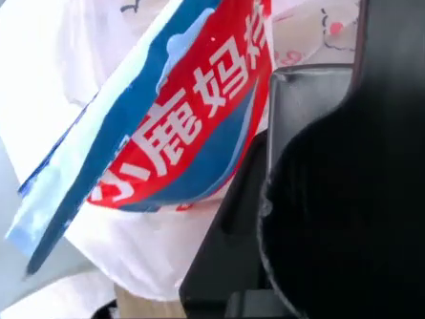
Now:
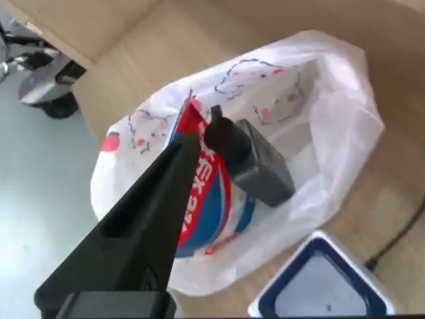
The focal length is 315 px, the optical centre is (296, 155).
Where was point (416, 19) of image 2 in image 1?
out of view
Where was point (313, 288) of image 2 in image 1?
out of view
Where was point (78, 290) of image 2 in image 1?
on the gripper
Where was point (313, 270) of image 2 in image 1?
out of view
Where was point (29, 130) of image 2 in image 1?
out of view
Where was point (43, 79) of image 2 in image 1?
out of view
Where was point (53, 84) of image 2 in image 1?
out of view
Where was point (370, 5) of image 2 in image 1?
out of view
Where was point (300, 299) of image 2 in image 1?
out of view
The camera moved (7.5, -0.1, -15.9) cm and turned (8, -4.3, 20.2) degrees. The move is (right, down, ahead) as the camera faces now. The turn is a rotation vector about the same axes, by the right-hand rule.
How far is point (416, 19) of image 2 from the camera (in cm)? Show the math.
Same point in image 1: out of view, so can't triangulate
Estimated depth ≈ 42.4 cm
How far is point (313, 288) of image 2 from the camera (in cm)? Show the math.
Same point in image 1: out of view, so can't triangulate
Estimated depth ≈ 25.8 cm
